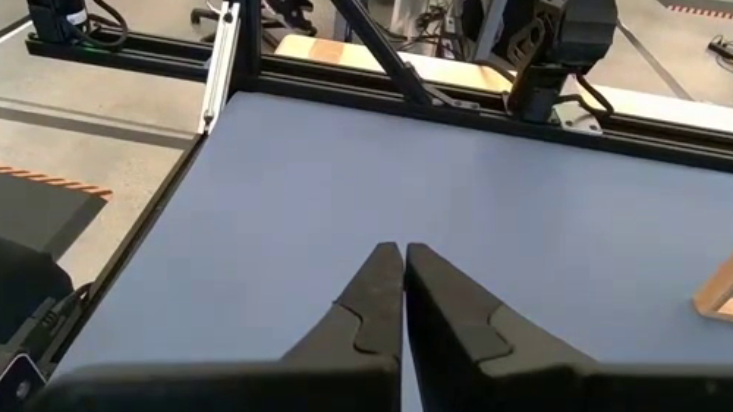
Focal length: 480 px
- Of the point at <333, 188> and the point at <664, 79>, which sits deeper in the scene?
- the point at <664, 79>
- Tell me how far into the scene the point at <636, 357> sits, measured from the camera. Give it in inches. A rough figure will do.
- 15 in
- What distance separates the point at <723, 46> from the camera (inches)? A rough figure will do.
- 126 in
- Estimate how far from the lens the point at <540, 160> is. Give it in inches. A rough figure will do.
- 22 in
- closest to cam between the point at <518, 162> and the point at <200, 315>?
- the point at <200, 315>
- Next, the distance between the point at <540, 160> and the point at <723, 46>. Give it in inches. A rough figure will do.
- 141 in
